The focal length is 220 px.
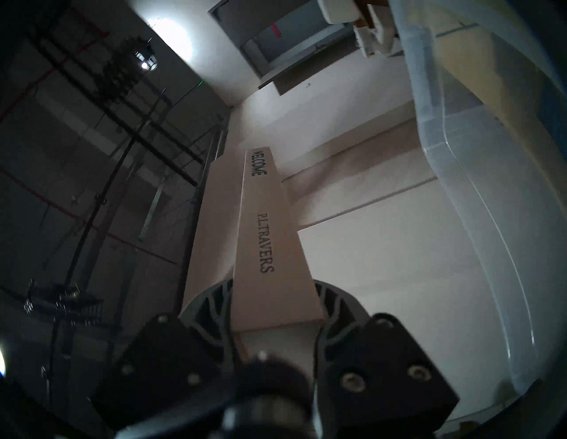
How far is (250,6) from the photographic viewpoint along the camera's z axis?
8.916 ft

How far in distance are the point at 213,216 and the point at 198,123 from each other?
4540mm

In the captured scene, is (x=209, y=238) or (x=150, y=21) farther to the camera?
(x=150, y=21)

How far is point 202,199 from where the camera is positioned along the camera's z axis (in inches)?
106.14

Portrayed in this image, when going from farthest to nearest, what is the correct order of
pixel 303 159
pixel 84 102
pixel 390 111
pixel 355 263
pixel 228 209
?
1. pixel 84 102
2. pixel 228 209
3. pixel 303 159
4. pixel 390 111
5. pixel 355 263

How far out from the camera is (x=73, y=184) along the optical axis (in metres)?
2.717

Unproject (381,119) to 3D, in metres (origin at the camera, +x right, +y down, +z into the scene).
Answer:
(0.860, -0.828, 1.708)

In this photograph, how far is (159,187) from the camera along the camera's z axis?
3.836 m

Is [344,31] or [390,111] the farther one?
[344,31]

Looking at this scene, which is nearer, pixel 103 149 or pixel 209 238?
pixel 209 238

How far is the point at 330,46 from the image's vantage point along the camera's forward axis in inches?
115.84

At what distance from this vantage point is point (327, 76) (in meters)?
2.813

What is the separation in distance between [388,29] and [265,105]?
219.9 cm

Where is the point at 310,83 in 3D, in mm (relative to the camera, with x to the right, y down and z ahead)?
(456, -1960, 2974)

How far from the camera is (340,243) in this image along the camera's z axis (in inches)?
53.93

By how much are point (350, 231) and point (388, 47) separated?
1.989 m

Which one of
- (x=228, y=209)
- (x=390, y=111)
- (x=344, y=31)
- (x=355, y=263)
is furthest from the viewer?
(x=344, y=31)

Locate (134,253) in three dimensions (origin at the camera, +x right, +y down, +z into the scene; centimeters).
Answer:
(-219.4, 54.0, 306.6)

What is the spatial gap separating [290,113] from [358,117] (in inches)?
36.55

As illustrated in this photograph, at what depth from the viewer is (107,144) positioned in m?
3.359

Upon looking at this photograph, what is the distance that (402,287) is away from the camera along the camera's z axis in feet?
3.955

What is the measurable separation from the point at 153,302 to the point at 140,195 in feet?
6.336

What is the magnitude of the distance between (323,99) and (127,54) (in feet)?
6.098
